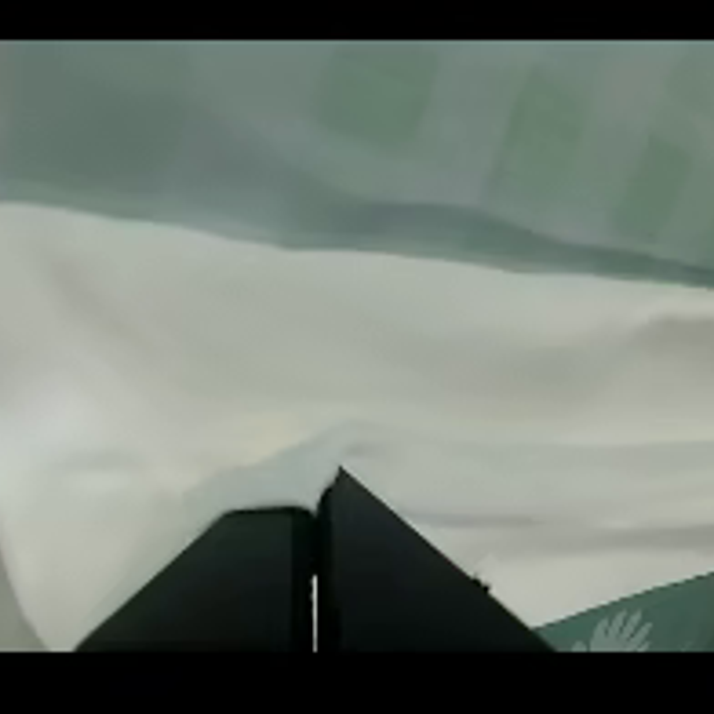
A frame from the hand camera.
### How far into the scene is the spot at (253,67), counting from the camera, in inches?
8.9 inches

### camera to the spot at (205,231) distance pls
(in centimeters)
23.5 centimeters

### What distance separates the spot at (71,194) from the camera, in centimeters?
20.8 centimeters

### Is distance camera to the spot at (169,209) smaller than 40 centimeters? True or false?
True

